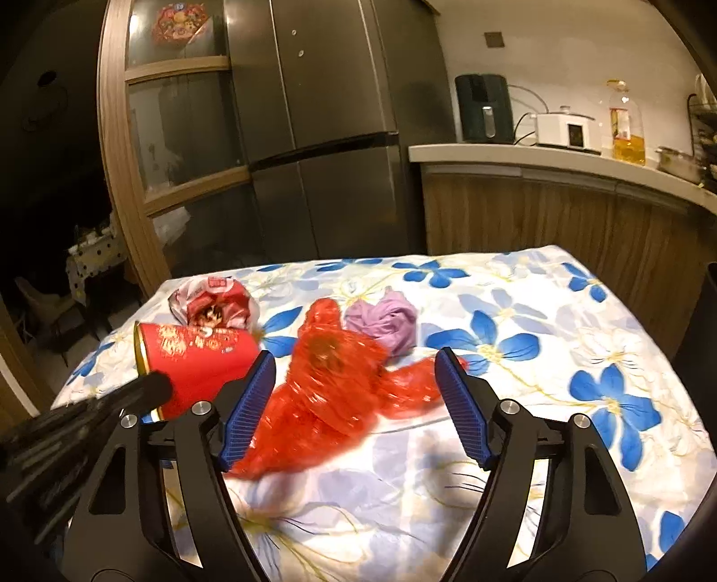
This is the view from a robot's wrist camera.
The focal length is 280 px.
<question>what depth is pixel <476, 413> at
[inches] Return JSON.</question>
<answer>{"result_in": 2.8}</answer>
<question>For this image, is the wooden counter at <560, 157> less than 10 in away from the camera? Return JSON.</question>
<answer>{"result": false}</answer>
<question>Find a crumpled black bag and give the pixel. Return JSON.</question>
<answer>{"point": null}</answer>
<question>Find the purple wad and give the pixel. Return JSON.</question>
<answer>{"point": [386, 323]}</answer>
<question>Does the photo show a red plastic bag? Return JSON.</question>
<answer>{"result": true}</answer>
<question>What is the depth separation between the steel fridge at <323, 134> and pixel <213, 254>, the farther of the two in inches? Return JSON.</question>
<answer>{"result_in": 14.8}</answer>
